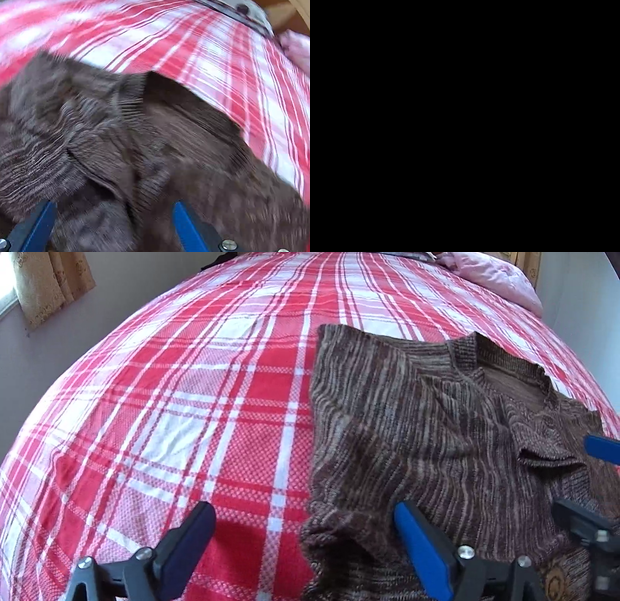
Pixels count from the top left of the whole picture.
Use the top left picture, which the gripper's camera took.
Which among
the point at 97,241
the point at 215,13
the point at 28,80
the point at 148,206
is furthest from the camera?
the point at 215,13

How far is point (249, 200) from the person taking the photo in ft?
0.668

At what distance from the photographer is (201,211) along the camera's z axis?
0.178 meters

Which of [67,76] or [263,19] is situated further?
[263,19]

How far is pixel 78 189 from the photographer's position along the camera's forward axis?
0.504ft

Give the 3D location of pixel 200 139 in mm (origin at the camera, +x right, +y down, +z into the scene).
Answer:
(55, 15, 245)

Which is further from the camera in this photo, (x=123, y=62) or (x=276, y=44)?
(x=276, y=44)

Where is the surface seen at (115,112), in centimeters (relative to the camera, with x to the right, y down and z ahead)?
(-4.4, -1.5, 23.1)

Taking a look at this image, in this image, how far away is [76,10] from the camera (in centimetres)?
48.8

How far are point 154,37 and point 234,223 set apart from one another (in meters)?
0.396

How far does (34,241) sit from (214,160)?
0.655 feet

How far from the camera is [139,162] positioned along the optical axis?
187 millimetres

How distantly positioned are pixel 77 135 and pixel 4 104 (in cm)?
9.5

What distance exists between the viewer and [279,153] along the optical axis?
290 millimetres

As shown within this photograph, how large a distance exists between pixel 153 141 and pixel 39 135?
117mm

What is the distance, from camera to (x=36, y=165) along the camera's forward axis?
0.158m

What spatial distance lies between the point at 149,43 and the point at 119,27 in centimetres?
9.5

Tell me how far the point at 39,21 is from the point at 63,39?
136 millimetres

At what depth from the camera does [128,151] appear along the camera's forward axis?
0.637 ft

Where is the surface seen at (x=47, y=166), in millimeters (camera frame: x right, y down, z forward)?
(-92, 34, 160)

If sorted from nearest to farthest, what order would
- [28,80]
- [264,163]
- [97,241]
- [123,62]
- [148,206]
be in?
[97,241]
[148,206]
[28,80]
[264,163]
[123,62]

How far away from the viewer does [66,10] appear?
1.565ft

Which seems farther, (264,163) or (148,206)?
(264,163)
